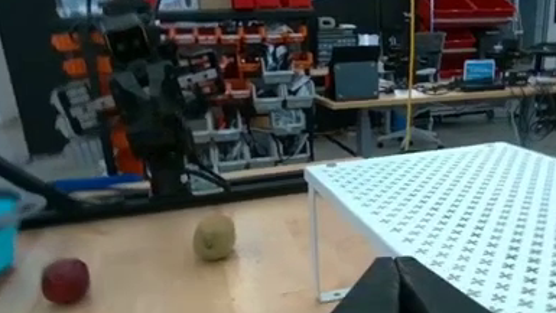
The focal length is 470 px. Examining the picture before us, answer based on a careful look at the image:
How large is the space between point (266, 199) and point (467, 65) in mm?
2368

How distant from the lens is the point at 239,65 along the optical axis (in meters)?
2.42

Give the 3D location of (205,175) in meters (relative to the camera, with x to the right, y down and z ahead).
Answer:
(-0.116, 0.033, 0.802)

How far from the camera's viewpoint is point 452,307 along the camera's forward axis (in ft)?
0.23

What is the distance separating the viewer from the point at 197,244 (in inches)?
22.24

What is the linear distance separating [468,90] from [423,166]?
7.992 ft

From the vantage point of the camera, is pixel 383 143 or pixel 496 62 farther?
pixel 383 143

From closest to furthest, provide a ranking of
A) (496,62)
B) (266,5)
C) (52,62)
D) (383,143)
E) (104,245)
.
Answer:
1. (104,245)
2. (266,5)
3. (496,62)
4. (52,62)
5. (383,143)

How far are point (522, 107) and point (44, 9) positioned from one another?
351.4 cm

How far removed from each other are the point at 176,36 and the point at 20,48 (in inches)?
80.58

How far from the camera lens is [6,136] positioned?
4676 millimetres

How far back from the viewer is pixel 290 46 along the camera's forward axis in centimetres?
243.7

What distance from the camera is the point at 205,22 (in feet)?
7.85

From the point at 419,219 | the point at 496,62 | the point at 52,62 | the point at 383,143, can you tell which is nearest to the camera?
the point at 419,219

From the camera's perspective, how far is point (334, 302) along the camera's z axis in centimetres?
45.2

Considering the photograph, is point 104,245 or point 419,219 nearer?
point 419,219

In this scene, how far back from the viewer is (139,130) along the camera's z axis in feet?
2.33

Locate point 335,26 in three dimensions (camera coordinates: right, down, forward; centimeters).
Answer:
(61.0, -132.4, 484.5)

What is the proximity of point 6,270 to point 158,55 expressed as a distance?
31.5 centimetres

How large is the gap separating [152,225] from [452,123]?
15.155 feet

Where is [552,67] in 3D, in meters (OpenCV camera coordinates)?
(2.949, -0.977, 4.699)

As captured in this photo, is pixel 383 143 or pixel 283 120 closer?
pixel 283 120

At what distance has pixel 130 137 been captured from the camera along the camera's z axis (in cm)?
72.2
